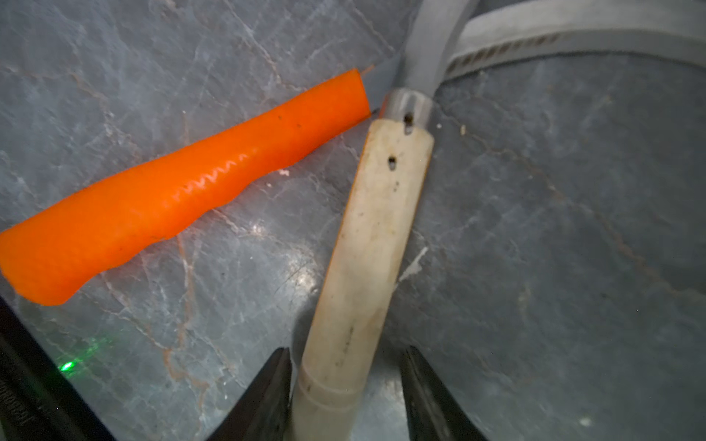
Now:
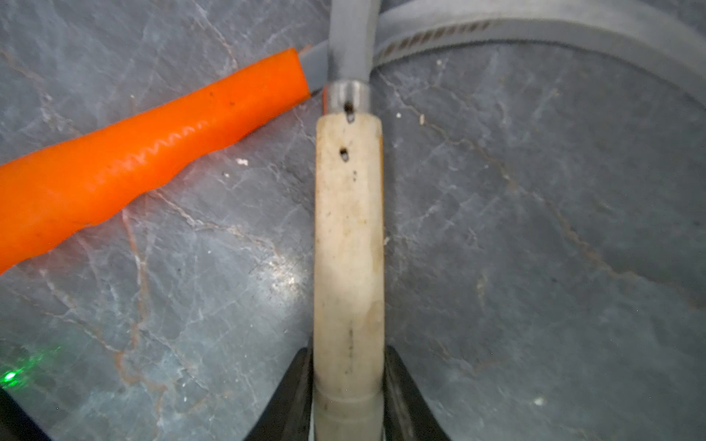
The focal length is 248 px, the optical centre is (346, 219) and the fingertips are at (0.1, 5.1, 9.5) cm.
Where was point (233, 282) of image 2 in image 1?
[273, 287]
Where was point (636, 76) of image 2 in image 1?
[700, 81]
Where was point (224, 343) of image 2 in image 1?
[263, 346]
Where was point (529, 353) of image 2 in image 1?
[575, 371]
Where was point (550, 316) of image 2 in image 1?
[599, 333]
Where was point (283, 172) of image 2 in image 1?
[322, 182]
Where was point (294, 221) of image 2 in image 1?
[333, 230]
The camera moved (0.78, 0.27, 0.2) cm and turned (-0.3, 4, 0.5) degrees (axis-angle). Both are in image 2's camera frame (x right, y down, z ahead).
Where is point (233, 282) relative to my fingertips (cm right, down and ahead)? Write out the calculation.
Same point in image 1: (273, 287)
Lens distortion: small
Corrected for the turn = (273, 287) rotated by (0.3, -4, -0.5) degrees = (254, 288)
Disparity in x = 254 - 233 = 21 px
Pixels from centre = 254 - 346 = -92 px
Depth = (focal length · move right - pixels from centre · move ahead) / disparity = (248 · 0.78 - (-92) · 0.2) / 21 = (193.44 - (-18.4)) / 21 = 211.84 / 21 = 10.1 cm
Right of the camera = (x - centre x) · depth / focal length = (233 - 346) · 10.1 / 248 = -4.6 cm
Down from the camera = (y - centre y) · depth / focal length = (282 - 219) · 10.1 / 248 = 2.6 cm
Offset = (right, down, depth) - fingertips = (-4.6, 2.6, 10.1) - (0.1, 5.1, 9.5) = (-4.7, -2.5, 0.6) cm
If I closed now, would that point be between the fingertips? no
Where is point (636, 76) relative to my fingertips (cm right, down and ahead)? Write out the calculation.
Same point in image 1: (700, 81)
Lens distortion: small
Corrected for the turn = (700, 81) rotated by (0.3, -4, -0.5) degrees = (652, 89)
Disparity in x = 652 - 636 = 16 px
Pixels from centre = 652 - 346 = 306 px
Depth = (focal length · move right - pixels from centre · move ahead) / disparity = (248 · 0.78 - 306 · 0.2) / 16 = (193.44 - 61.2) / 16 = 132.24 / 16 = 8.3 cm
Right of the camera ≈ 9.8 cm
Down from the camera ≈ -4.5 cm
Offset = (right, down, depth) - fingertips = (9.8, -4.5, 8.3) - (0.1, 5.1, 9.5) = (9.7, -9.6, -1.2) cm
If I closed now, would that point be between the fingertips? no
